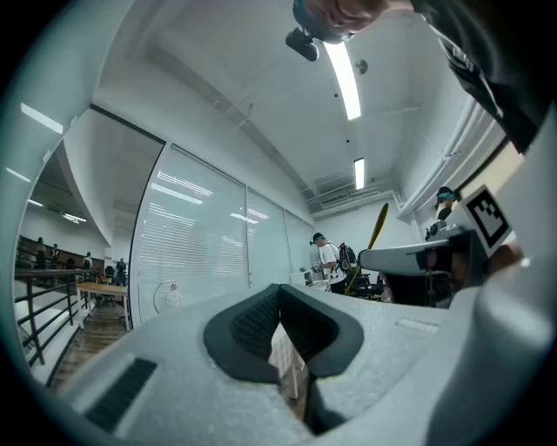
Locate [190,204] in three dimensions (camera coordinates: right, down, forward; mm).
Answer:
(-799, -154, 1054)

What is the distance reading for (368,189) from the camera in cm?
342.7

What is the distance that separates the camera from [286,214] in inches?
105.48

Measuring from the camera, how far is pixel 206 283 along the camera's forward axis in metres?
0.98

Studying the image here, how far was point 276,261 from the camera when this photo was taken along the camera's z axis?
1.92 metres

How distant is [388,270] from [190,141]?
5.664 ft

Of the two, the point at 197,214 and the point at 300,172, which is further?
the point at 300,172

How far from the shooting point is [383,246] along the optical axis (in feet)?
10.54

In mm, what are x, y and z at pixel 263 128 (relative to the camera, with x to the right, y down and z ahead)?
(-257, -1560, 1933)

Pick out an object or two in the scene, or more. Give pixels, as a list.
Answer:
- spoon [380, 226]

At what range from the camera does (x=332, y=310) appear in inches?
2.41

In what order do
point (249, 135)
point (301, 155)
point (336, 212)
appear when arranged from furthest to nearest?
point (336, 212) > point (301, 155) > point (249, 135)

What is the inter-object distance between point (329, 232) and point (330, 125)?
3.06 m

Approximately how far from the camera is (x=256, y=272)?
1.52 m

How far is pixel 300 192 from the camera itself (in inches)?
156.30

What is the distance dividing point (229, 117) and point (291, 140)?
1160mm

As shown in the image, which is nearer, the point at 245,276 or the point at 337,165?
the point at 245,276

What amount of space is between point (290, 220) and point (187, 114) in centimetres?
245.8
